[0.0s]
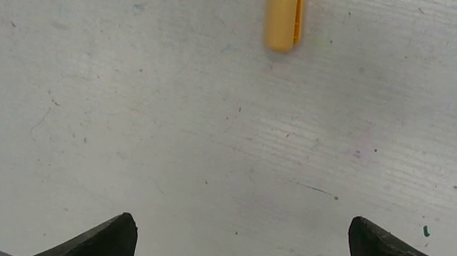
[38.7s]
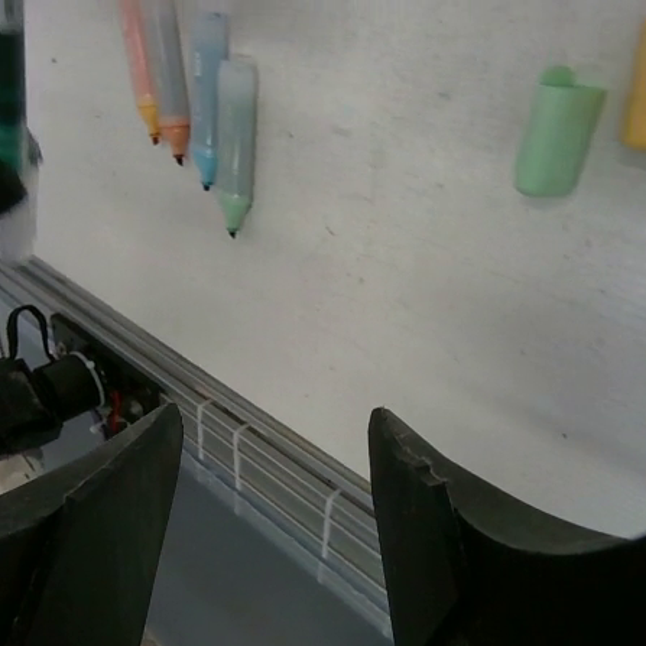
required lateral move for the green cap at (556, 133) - right
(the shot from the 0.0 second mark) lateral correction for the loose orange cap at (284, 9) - right by 2.0 cm
